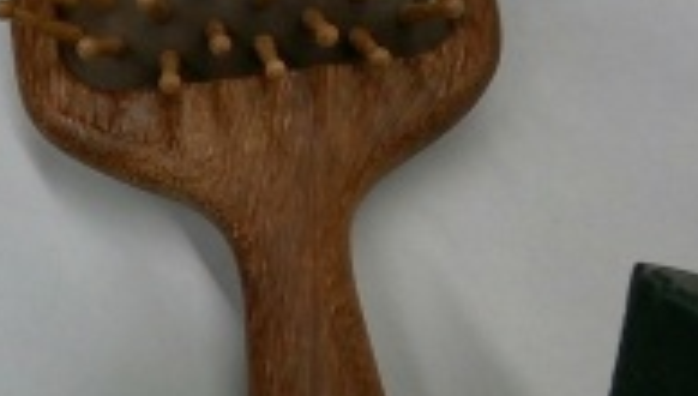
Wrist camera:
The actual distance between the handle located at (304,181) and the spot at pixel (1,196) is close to 5.4 cm.
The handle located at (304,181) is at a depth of 12.3 cm.
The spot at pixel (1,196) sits 13.0 cm from the camera.
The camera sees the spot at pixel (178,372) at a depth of 12.2 cm.
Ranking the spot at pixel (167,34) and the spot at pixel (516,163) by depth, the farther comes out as the spot at pixel (516,163).
